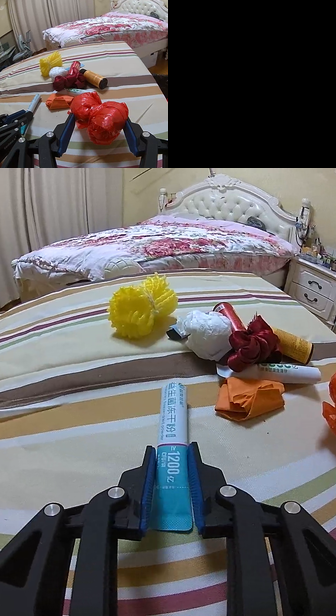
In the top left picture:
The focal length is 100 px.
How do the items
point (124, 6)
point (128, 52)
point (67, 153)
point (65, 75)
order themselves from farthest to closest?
1. point (124, 6)
2. point (128, 52)
3. point (65, 75)
4. point (67, 153)

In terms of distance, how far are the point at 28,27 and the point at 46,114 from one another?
2.84 metres

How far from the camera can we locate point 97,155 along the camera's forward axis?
10.7 centimetres

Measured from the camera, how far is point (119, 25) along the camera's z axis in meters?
0.75

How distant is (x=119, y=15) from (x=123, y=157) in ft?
7.68

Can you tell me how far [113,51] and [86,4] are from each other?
3.11m

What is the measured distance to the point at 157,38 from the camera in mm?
947

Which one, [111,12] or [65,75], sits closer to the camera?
[65,75]

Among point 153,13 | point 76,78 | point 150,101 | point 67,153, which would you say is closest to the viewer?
point 67,153

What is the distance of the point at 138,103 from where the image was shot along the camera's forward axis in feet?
0.50

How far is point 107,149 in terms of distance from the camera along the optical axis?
110 millimetres

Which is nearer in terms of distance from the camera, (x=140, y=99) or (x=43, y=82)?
(x=140, y=99)

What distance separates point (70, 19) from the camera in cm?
249.0

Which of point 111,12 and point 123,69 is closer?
point 123,69

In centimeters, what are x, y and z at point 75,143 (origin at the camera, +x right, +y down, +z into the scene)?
(-1.5, 8.4, 12.8)

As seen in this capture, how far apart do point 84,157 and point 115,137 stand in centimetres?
5.9

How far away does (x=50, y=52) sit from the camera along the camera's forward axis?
44.2cm

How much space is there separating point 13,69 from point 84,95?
489 millimetres

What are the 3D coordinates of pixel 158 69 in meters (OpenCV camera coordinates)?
(1.051, -0.227, 1.153)

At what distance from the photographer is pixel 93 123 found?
88mm

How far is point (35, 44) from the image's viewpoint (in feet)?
8.03

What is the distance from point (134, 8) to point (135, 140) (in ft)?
8.60

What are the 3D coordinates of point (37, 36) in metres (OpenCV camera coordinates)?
(-1.322, -1.292, 2.345)
